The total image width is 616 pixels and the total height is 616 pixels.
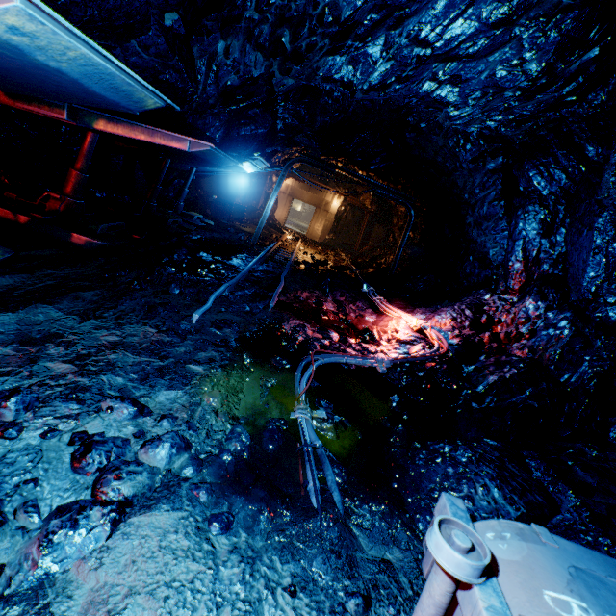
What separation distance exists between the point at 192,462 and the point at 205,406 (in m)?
0.64

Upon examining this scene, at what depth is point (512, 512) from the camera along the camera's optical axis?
239 centimetres

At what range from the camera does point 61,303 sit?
3199 mm

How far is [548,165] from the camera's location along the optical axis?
5207mm

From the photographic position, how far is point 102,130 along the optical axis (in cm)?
426

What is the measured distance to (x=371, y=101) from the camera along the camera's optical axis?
6.36 meters

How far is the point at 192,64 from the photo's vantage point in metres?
3.37

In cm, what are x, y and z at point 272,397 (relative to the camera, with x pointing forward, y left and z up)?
(330, 38, -95)

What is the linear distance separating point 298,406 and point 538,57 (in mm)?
3914

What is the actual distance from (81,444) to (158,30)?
336cm

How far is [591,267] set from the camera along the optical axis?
4.17 meters

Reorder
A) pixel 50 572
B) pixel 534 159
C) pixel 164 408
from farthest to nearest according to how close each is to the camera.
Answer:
pixel 534 159
pixel 164 408
pixel 50 572

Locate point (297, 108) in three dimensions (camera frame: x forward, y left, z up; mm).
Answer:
(6781, 223, 4397)

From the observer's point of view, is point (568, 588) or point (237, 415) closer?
point (568, 588)

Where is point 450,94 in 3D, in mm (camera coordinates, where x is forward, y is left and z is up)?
(3133, -1454, 2168)

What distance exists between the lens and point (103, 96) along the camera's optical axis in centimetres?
259

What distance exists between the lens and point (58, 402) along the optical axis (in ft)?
7.02

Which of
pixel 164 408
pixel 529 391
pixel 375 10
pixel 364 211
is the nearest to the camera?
pixel 164 408

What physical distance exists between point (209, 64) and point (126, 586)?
174 inches

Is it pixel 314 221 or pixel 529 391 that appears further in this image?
pixel 314 221

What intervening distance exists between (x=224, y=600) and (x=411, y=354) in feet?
13.1

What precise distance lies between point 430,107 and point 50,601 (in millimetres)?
4711
